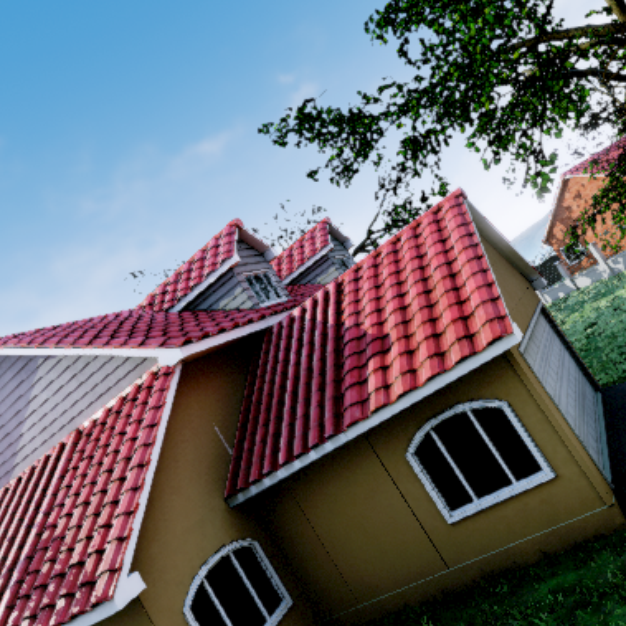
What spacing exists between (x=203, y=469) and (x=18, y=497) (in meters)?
5.47

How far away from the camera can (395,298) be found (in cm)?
995

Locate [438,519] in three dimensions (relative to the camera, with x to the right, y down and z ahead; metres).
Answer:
(2.16, 3.48, 8.95)

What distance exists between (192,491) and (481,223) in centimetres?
799

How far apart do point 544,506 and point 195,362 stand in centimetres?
738

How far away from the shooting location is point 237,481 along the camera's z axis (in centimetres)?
1041

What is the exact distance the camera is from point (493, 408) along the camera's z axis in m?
8.22

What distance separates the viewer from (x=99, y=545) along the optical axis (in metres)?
8.65

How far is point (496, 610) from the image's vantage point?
7.82 m

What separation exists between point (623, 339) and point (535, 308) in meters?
6.43

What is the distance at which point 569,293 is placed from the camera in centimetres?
3429

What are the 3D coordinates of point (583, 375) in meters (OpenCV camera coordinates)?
(6.60, 1.52, 12.39)

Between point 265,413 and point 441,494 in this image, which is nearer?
point 441,494

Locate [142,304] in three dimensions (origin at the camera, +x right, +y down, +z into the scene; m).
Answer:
(-5.36, -0.30, 17.42)

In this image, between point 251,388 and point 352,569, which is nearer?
point 352,569

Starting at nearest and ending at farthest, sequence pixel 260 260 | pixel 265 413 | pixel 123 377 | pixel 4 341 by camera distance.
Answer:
pixel 265 413
pixel 123 377
pixel 4 341
pixel 260 260

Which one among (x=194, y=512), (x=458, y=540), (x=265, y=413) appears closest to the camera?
(x=458, y=540)

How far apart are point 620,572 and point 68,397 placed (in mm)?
11453

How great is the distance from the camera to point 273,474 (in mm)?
9760

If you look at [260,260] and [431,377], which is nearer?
[431,377]

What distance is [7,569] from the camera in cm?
1090

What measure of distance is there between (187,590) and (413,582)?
3816mm

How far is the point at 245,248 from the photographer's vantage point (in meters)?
15.7
